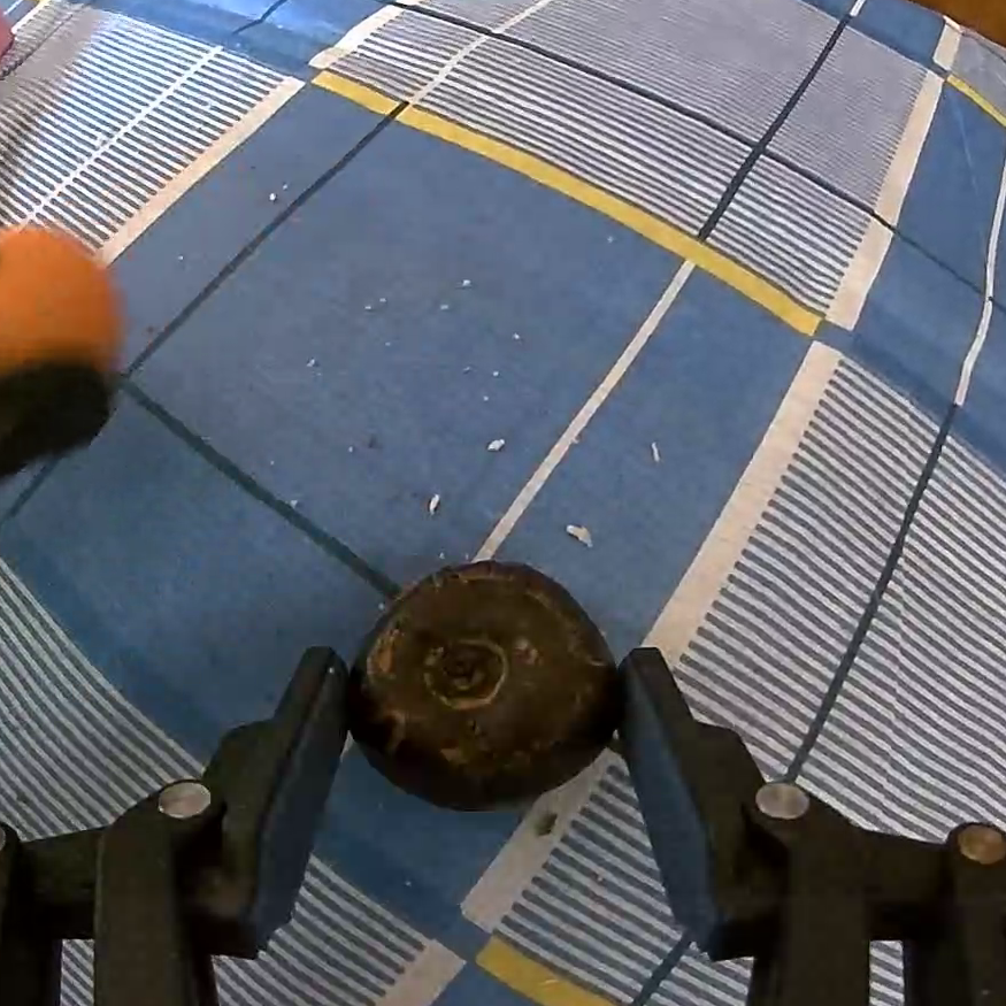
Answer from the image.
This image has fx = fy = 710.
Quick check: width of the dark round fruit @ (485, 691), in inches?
1.7

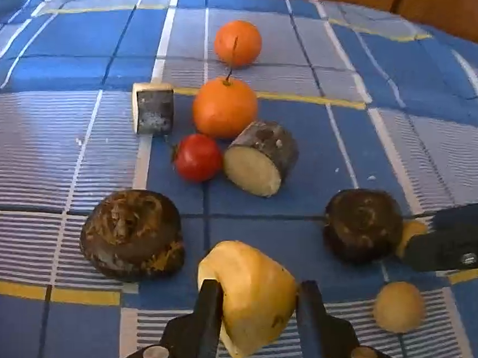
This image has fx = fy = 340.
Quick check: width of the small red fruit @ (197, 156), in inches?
1.0

